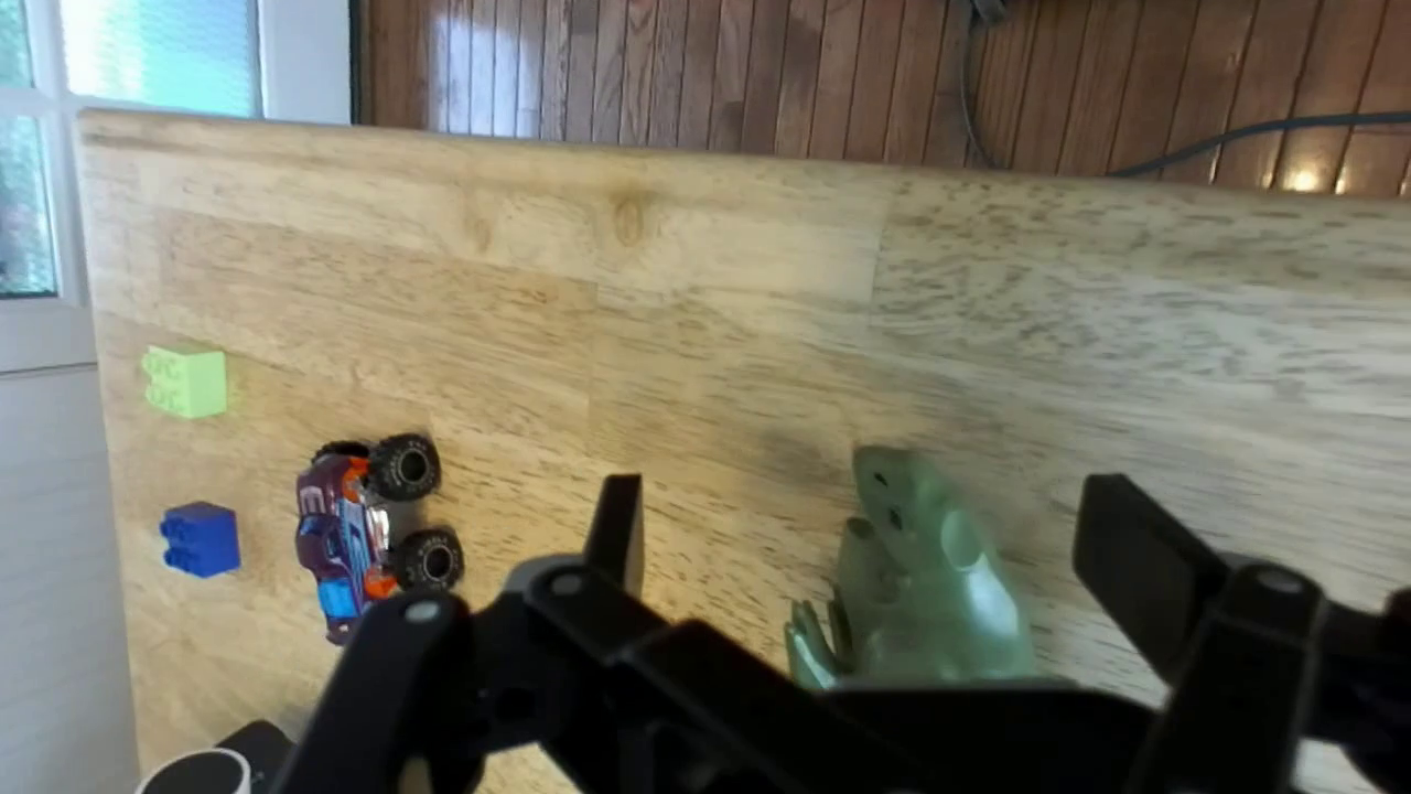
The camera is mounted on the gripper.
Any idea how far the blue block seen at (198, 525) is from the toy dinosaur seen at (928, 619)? roughly 382 mm
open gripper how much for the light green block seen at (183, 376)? roughly 37 mm
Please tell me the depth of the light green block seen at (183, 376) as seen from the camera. roughly 392 mm
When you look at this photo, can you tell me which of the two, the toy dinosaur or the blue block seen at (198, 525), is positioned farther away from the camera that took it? the blue block
